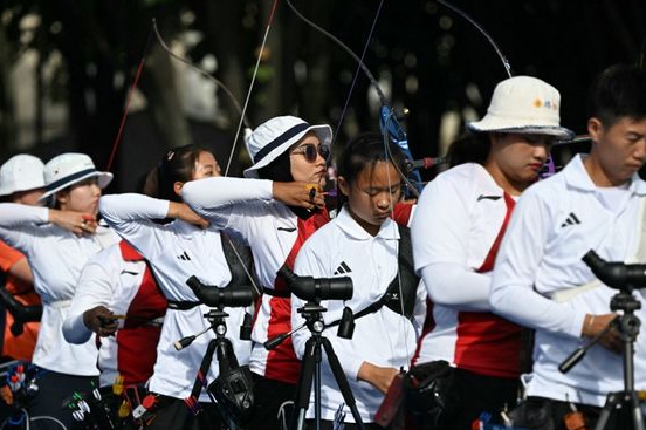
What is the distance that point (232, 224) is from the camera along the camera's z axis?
16.2m

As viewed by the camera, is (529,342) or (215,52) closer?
(529,342)

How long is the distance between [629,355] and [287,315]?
472 centimetres

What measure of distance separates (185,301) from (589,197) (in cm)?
529

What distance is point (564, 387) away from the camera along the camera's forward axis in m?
12.2

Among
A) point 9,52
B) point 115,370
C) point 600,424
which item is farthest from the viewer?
point 9,52

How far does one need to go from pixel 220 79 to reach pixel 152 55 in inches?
36.5

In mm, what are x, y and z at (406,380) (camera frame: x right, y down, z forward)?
(312, 616, 13374)

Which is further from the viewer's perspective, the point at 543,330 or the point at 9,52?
the point at 9,52

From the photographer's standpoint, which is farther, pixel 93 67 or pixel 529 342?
pixel 93 67

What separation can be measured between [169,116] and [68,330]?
18889 mm

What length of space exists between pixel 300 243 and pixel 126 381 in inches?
89.8

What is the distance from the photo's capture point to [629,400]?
37.9 feet

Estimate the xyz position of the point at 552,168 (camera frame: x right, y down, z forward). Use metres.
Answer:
(0.96, -0.20, 14.99)

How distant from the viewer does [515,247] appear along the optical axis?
483 inches

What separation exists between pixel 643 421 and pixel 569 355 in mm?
566

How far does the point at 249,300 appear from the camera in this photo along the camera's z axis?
15873mm

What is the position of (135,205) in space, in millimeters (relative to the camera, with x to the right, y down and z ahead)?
(-899, -45, 17154)

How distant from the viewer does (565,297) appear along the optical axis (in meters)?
12.2

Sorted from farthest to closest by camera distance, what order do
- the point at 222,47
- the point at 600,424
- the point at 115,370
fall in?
the point at 222,47
the point at 115,370
the point at 600,424

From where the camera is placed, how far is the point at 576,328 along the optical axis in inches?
468

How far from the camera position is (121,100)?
43311mm

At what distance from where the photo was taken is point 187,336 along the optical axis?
16.5 metres
